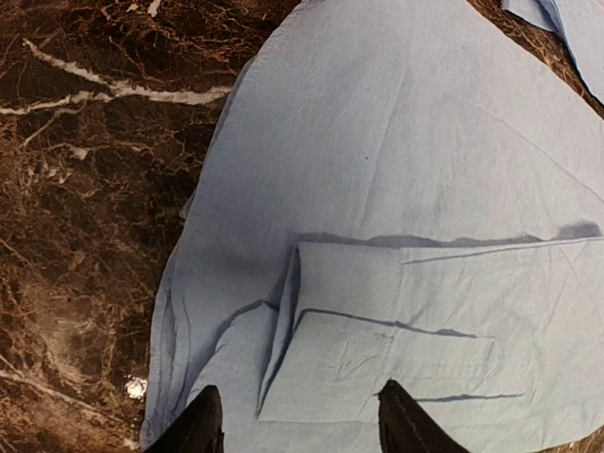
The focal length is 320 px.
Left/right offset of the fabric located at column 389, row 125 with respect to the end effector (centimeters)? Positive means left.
-5.2
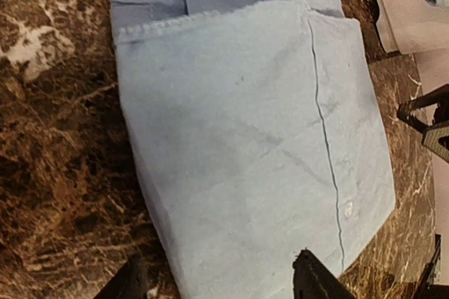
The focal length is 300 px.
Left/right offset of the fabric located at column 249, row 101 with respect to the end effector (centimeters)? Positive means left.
-1.5
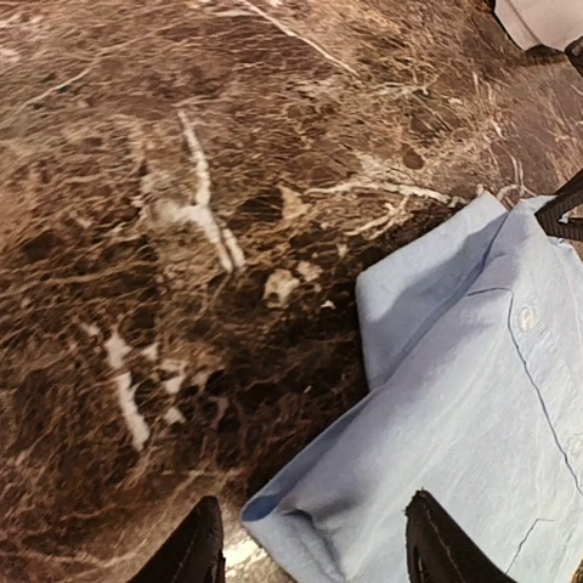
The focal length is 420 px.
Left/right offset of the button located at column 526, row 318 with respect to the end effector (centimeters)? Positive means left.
-10.2
